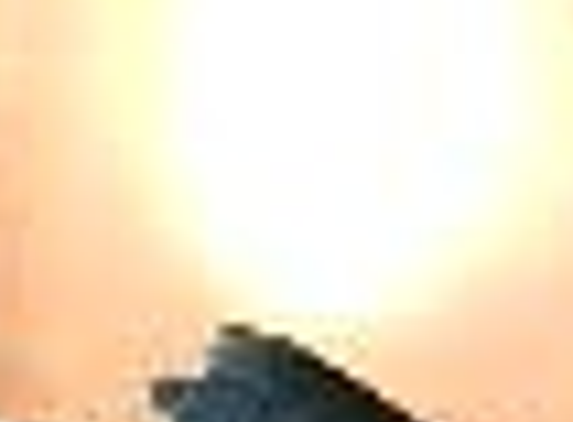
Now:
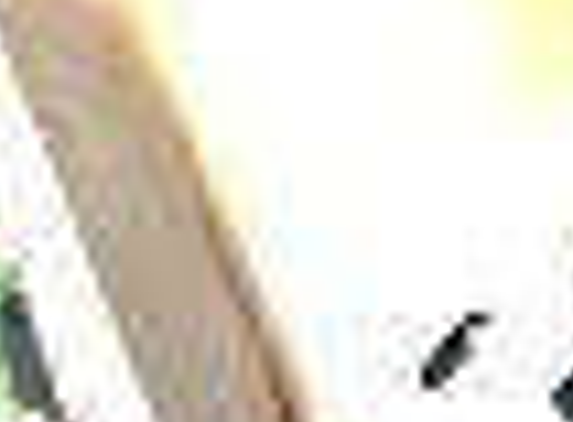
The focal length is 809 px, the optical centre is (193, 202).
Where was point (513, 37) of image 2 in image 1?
out of view
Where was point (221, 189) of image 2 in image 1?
out of view
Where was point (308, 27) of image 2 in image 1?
out of view
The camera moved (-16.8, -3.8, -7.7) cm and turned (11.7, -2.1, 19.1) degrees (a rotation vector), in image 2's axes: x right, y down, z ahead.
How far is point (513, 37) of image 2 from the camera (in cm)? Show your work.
In image 1: out of view, so can't triangulate
Estimated depth ≈ 44.7 cm
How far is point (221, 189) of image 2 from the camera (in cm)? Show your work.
In image 1: out of view, so can't triangulate
Estimated depth ≈ 52.0 cm
